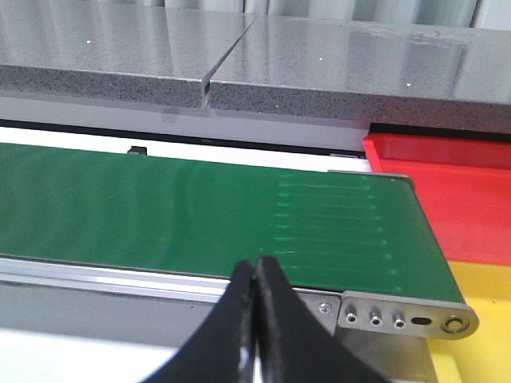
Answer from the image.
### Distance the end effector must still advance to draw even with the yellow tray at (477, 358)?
12.4 cm

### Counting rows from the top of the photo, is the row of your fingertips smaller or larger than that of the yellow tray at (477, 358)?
smaller

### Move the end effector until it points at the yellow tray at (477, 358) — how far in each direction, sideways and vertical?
15.6 cm to the right and 14.6 cm down

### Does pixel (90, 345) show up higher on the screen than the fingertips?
no

